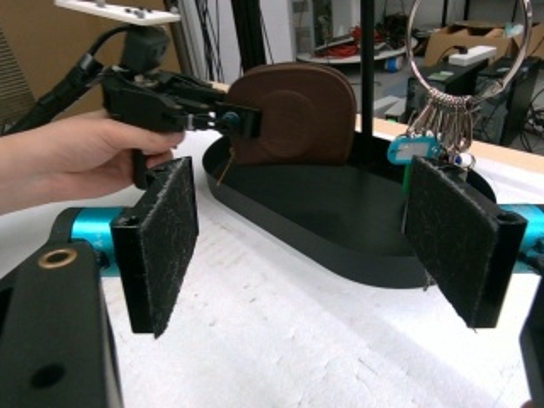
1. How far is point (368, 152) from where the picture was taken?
around 0.384 m
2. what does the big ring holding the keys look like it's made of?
It looks like shiny metal.
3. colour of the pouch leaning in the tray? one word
Brown
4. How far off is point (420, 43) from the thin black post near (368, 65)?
around 2.967 m
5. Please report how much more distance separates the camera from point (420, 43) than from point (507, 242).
around 2.786 m
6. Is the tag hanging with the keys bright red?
No, the tag on the key ring is teal blue.
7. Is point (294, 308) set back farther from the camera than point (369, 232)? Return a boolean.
false
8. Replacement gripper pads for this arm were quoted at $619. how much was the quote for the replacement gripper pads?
$619
